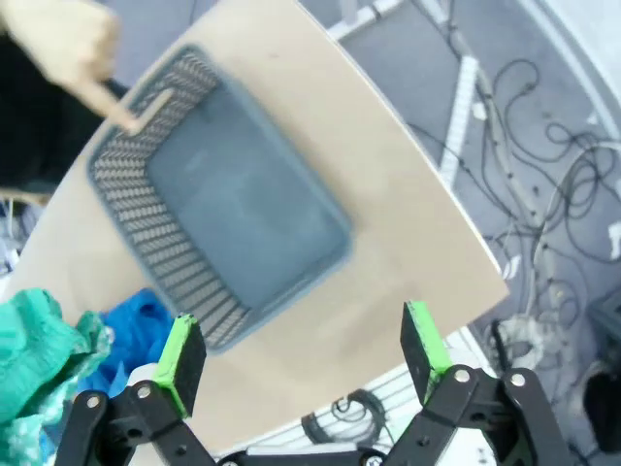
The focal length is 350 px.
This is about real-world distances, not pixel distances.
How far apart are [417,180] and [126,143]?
15.15 inches

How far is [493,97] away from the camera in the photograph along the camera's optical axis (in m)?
1.135

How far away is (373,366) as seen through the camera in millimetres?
478

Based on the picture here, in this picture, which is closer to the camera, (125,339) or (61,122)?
(125,339)

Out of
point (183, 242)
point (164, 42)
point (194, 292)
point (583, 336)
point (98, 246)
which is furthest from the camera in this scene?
point (164, 42)

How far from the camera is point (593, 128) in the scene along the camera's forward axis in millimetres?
1046

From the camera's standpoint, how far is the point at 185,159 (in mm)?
485

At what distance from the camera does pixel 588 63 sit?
0.968 metres

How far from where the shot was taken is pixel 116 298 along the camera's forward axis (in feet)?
1.840

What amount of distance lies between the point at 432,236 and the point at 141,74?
1581 mm

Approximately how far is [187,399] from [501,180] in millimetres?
1339

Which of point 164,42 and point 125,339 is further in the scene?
point 164,42

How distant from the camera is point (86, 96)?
260 mm

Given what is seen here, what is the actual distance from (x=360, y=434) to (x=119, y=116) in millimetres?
706

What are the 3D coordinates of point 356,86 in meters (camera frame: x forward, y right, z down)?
(0.421, 0.060, -0.199)

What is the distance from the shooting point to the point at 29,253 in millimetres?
608

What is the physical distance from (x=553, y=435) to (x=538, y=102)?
144.8cm

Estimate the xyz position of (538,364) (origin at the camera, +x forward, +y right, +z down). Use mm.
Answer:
(1239, 988, 533)

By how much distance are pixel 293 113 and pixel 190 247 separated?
23.8cm

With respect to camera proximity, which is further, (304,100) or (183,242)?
(183,242)

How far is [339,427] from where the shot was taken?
67.0cm

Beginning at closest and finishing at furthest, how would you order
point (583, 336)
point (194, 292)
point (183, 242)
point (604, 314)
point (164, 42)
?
point (194, 292) < point (183, 242) < point (604, 314) < point (583, 336) < point (164, 42)

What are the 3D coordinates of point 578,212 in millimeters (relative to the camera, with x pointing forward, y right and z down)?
(1118, 1076, -118)
